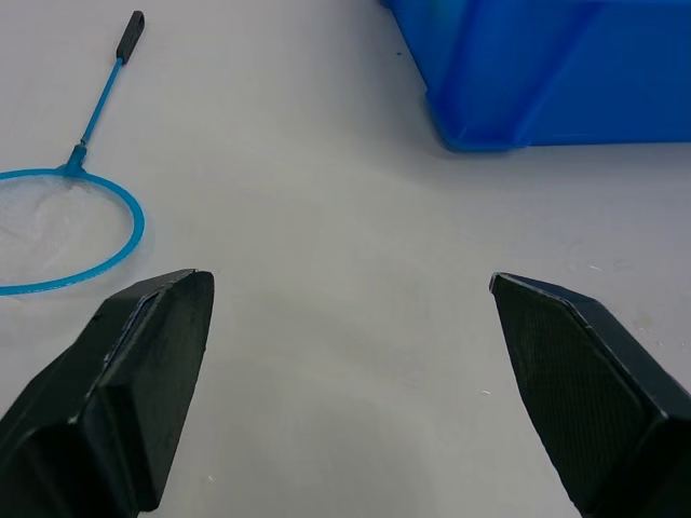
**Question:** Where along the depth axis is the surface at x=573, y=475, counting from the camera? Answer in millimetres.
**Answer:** 67

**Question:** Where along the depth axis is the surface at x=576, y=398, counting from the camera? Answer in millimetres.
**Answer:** 67

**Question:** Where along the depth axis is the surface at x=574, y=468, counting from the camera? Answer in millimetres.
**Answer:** 67

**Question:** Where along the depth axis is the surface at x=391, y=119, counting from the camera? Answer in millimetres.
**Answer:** 223

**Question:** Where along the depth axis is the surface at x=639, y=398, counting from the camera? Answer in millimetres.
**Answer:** 57

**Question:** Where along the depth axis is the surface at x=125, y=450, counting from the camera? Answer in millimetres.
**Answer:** 61

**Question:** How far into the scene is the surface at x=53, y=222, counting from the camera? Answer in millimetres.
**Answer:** 155

